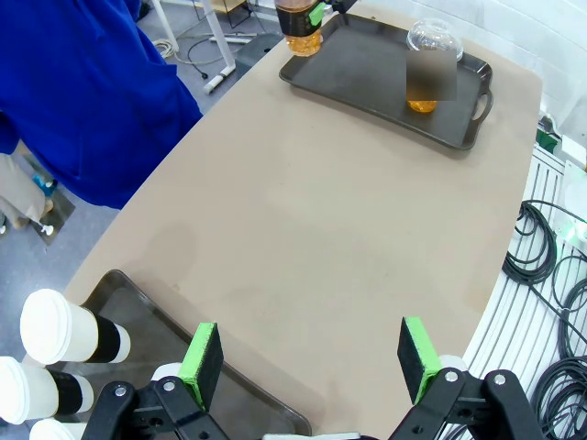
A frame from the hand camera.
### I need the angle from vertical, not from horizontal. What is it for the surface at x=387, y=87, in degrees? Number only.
89

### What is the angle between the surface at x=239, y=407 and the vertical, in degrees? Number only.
88

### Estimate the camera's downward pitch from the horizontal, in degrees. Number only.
65

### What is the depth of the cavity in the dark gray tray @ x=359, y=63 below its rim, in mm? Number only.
22

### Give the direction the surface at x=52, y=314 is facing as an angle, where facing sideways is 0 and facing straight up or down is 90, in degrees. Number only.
78

